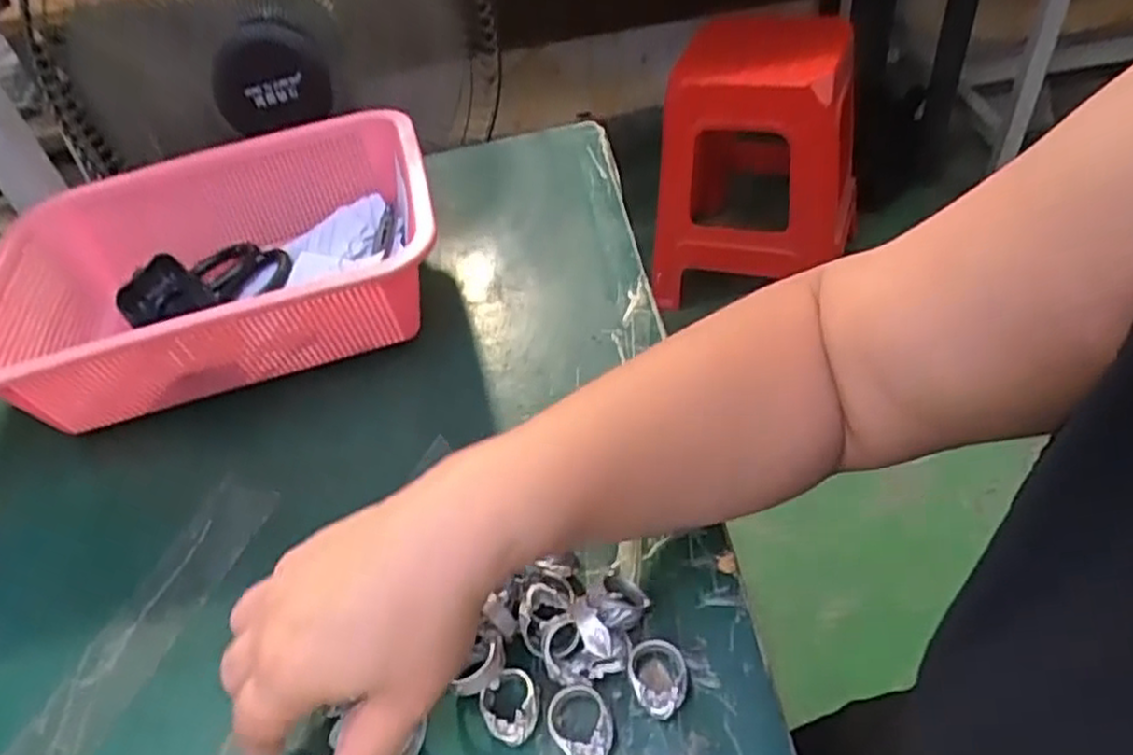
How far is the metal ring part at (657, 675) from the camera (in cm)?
30.8
